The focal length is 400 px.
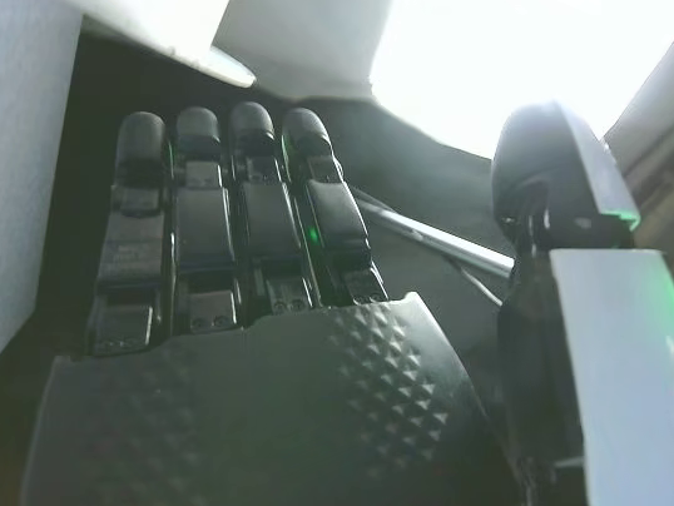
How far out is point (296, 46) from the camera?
1.748 ft

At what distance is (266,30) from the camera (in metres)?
0.511

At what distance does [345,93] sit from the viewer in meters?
0.594

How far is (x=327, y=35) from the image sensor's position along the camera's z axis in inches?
20.82

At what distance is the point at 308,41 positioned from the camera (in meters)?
0.530

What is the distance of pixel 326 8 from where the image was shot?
0.505 metres

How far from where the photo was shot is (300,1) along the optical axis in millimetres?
495
